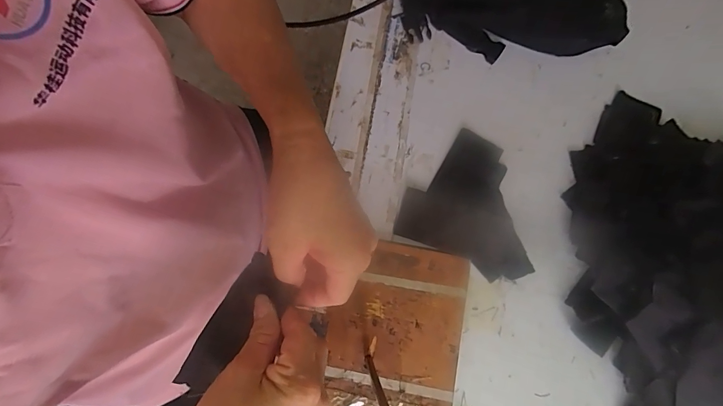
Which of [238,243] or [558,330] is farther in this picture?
[558,330]

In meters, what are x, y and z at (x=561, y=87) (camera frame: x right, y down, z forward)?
(0.243, -0.140, 0.447)

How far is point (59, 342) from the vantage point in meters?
0.21

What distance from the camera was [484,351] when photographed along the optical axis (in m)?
0.39

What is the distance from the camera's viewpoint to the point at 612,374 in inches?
14.79

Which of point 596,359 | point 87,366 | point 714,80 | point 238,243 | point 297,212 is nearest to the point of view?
point 297,212

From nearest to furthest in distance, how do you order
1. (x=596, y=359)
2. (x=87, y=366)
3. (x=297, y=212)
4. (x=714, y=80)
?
(x=297, y=212) < (x=87, y=366) < (x=596, y=359) < (x=714, y=80)

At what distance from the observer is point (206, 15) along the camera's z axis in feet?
0.87

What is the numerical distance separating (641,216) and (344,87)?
1.157 feet

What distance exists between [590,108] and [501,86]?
4.32 inches

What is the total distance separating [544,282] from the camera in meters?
0.40

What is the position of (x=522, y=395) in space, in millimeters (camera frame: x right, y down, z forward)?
(165, 197, 376)

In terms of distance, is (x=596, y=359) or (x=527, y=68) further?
(x=527, y=68)

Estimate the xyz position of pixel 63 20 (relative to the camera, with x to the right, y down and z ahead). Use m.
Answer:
(-0.141, -0.087, 0.173)

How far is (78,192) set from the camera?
0.20m

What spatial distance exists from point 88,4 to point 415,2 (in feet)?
1.27

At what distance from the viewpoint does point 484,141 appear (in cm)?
43.5

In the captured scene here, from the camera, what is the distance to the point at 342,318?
38.0cm

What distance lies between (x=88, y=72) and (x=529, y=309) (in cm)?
42.2

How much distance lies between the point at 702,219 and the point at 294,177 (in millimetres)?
400

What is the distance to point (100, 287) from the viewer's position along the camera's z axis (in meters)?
0.23

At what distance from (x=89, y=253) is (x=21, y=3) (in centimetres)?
13.5

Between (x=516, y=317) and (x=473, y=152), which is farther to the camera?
(x=473, y=152)
